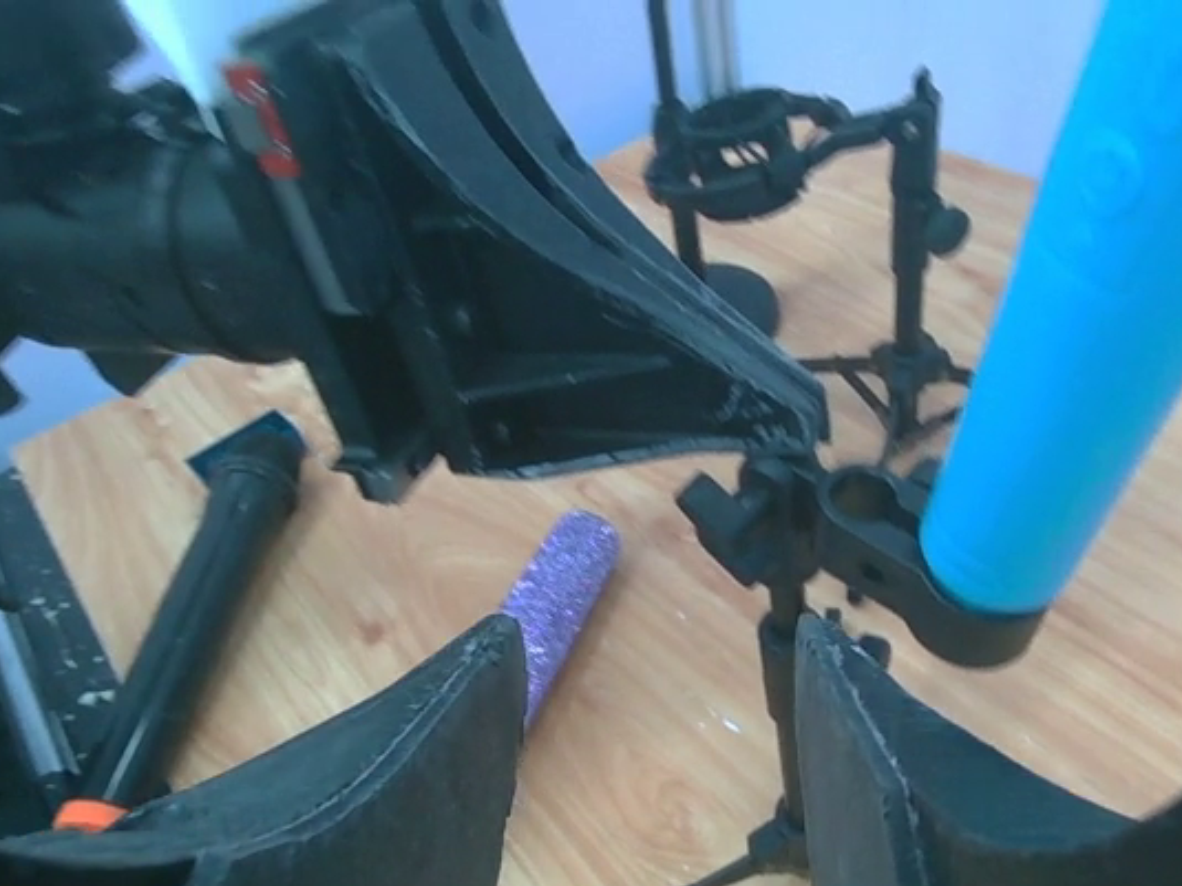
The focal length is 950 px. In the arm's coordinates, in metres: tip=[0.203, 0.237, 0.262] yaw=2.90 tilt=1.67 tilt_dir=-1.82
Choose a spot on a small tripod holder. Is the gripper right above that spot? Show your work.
Small tripod holder: pixel (792, 513)
Going straight down, the gripper lands: below the picture
Offset right in the picture ≈ 0.024 m
Offset up in the picture ≈ 0.066 m
Picture right, in the arm's axes = (cos(yaw), sin(yaw)) = (cos(2.90), sin(2.90)) = (-0.971, 0.239)
Picture up, in the arm's axes = (-sin(yaw), cos(yaw)) = (-0.239, -0.971)
Move = offset right × picture right + offset up × picture up = 0.024 × (-0.971, 0.239) + 0.066 × (-0.239, -0.971) = (-0.039, -0.058) m
Goal = tip + move = (0.203, 0.237) + (-0.039, -0.058) = (0.164, 0.179) m
Distance to move = √((-0.039)² + (-0.058)²) = 0.070 m
Lined up (within 0.02 m)? 0.070 ≥ 0.02, so no
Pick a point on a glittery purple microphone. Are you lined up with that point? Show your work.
Glittery purple microphone: pixel (551, 597)
Going straight down, the gripper lands: below the picture
Offset right in the picture ≈ -0.089 m
Offset up in the picture ≈ 0.202 m
Picture right, in the arm's axes = (cos(yaw), sin(yaw)) = (cos(2.90), sin(2.90)) = (-0.971, 0.239)
Picture up, in the arm's axes = (-sin(yaw), cos(yaw)) = (-0.239, -0.971)
Move = offset right × picture right + offset up × picture up = -0.089 × (-0.971, 0.239) + 0.202 × (-0.239, -0.971) = (0.038, -0.217) m
Goal = tip + move = (0.203, 0.237) + (0.038, -0.217) = (0.241, 0.020) m
Distance to move = √(0.038² + (-0.217)²) = 0.220 m
Lined up (within 0.02 m)? 0.220 ≥ 0.02, so no
